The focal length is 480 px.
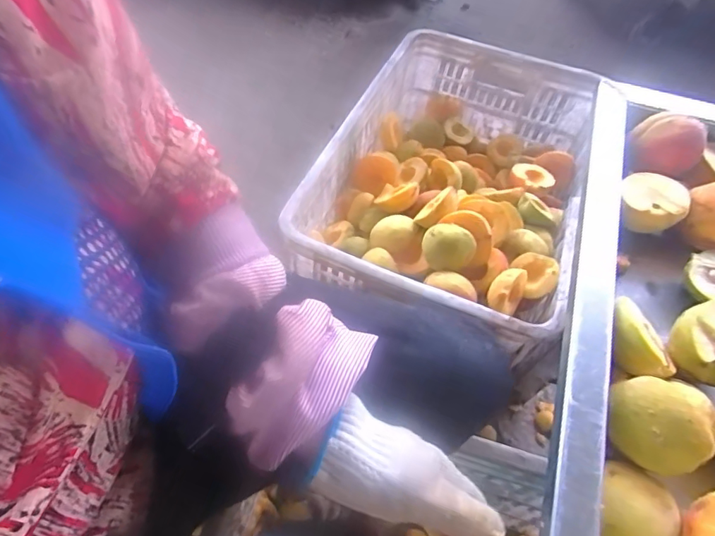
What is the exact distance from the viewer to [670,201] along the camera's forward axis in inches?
17.55

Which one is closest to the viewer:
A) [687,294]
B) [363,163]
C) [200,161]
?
[200,161]

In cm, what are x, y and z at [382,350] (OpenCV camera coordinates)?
(1.6, 5.6, 33.4)

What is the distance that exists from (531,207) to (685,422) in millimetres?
415

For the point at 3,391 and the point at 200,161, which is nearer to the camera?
the point at 3,391

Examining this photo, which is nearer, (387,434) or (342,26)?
(387,434)

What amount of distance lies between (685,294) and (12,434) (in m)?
0.489

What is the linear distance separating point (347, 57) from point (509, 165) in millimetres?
699

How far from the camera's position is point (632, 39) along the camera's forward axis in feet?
4.637

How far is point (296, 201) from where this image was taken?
2.036 feet

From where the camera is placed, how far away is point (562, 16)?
5.283 ft

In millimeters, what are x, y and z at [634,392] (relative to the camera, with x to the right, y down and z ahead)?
(178, 81, 337)

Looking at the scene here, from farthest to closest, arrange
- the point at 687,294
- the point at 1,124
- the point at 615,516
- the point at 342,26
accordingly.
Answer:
the point at 342,26 → the point at 687,294 → the point at 615,516 → the point at 1,124

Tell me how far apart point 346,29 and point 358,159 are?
77.3cm

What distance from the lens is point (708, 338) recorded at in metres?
0.373

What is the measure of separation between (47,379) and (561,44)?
5.623 ft

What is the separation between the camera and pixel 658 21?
134.6 cm

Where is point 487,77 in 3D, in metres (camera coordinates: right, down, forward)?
(0.227, -0.342, 0.889)

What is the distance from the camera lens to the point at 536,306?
0.624 metres

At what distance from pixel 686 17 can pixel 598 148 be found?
1115 millimetres

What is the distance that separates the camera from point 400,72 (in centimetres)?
83.2

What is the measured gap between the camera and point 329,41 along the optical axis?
138.0 centimetres

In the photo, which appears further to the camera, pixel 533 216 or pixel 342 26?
pixel 342 26
